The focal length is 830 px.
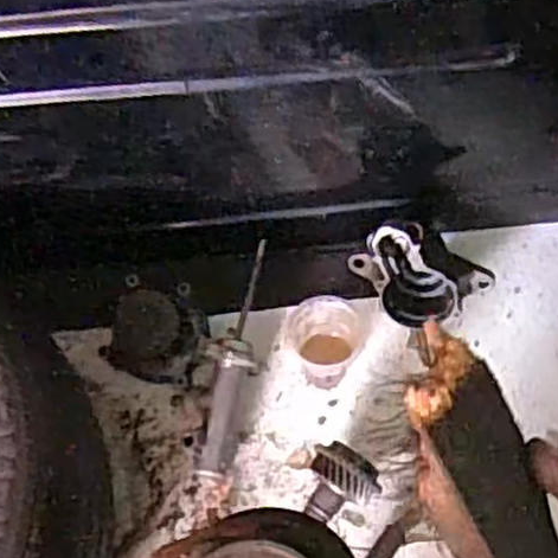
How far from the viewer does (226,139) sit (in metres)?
0.800

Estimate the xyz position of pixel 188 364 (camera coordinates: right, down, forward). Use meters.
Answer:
(-0.086, 0.083, 0.811)

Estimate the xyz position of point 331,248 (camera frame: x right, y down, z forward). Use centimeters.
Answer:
(5.6, -3.2, 87.6)

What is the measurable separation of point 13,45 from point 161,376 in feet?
1.083

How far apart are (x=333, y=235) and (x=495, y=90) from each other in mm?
218

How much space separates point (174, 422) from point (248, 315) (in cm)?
12.4

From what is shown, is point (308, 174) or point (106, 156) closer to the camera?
point (106, 156)

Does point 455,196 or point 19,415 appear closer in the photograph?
point 19,415

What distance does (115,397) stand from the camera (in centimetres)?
82.5

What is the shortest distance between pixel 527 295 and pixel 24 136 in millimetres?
498

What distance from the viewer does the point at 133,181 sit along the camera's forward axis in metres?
0.773

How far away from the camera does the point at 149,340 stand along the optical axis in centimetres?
81.2

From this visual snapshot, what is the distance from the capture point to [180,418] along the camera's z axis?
2.624 feet

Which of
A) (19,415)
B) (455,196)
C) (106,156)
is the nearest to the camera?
(19,415)

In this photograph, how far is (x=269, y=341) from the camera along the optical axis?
0.811 metres

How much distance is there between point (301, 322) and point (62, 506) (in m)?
0.260

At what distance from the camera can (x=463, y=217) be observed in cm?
84.4

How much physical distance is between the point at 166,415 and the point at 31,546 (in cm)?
24.0

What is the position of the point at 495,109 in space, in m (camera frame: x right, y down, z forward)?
(0.206, -0.161, 0.784)

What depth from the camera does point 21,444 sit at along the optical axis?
62.4cm

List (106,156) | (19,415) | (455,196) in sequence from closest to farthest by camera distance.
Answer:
1. (19,415)
2. (106,156)
3. (455,196)

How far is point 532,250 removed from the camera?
86.2cm
